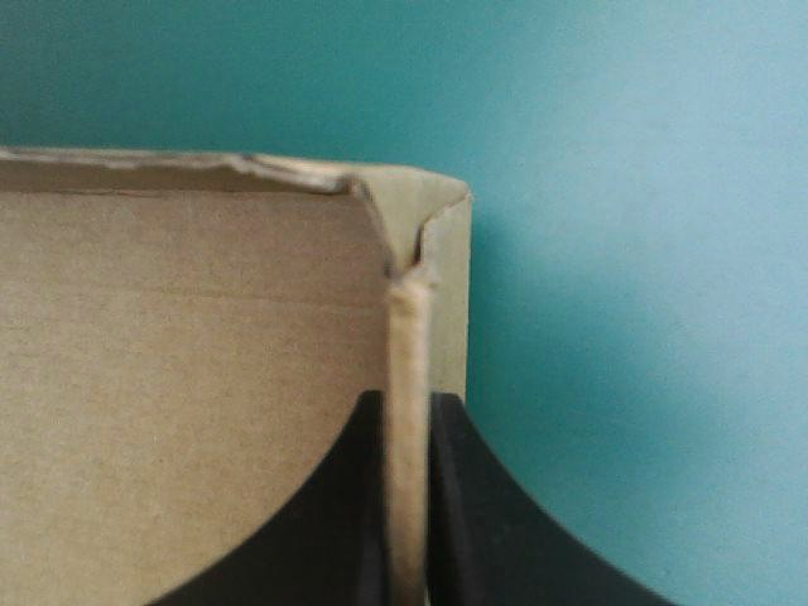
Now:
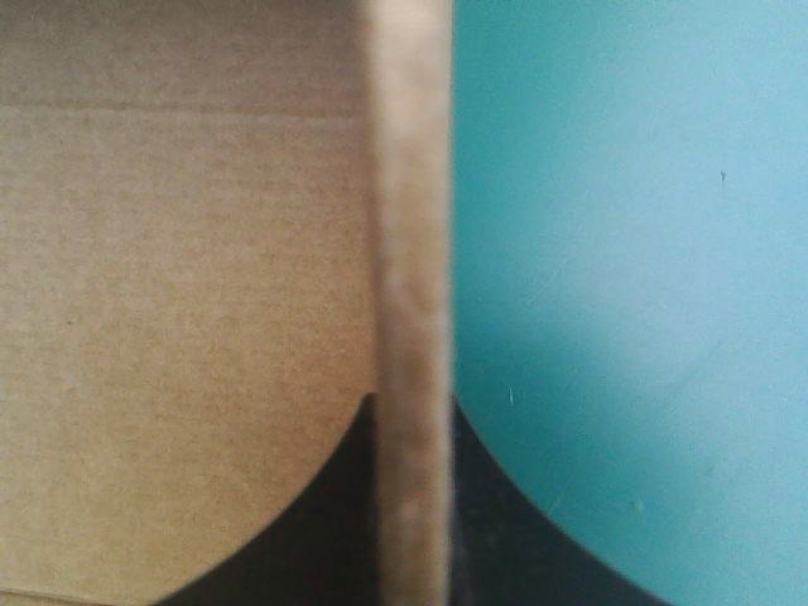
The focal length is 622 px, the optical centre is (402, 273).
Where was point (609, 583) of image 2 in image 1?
on the gripper
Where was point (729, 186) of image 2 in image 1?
out of view
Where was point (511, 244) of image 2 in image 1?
[569, 284]
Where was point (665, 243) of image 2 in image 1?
out of view
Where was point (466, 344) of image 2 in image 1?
hidden
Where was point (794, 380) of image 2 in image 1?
out of view
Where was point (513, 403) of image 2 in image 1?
hidden
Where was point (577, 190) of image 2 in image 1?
[712, 192]
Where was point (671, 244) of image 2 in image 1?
out of view
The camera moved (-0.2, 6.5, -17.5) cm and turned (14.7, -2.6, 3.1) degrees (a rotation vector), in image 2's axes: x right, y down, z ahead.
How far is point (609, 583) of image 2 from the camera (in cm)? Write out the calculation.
Same point in image 1: it moves with the camera, so can't triangulate
Estimated depth ≈ 6.4 cm
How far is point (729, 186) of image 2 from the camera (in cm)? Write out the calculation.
Same point in image 1: out of view, so can't triangulate
Estimated depth ≈ 32.6 cm
